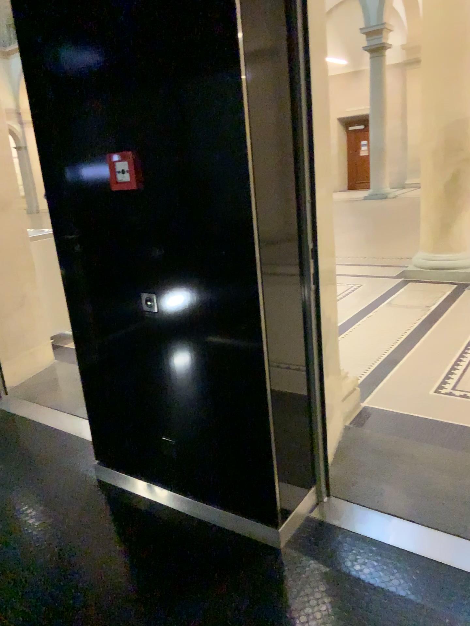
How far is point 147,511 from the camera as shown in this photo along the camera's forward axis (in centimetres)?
231

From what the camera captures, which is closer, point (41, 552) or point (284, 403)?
point (284, 403)

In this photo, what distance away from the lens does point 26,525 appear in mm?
2322

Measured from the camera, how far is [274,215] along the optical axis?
1780 mm

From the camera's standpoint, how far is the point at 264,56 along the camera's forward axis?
167 centimetres

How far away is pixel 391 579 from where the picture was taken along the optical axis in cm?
181

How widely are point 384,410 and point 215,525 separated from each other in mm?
1267

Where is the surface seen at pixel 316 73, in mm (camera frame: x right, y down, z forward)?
(346, -984, 2195)

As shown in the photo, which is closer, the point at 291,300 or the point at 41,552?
the point at 291,300

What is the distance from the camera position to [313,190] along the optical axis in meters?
2.04

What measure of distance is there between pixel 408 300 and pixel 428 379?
5.44ft

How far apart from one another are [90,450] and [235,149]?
192 cm

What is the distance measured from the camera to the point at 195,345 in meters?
1.99

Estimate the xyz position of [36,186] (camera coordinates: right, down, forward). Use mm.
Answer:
(-1516, -926, 3996)

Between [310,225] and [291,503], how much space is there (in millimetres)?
1063

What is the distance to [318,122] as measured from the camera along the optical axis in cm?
219

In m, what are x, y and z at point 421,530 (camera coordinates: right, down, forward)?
(0.73, 0.87, 2.02)

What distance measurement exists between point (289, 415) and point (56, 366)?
108 inches

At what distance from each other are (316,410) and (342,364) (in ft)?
5.02

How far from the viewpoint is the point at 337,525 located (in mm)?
2102
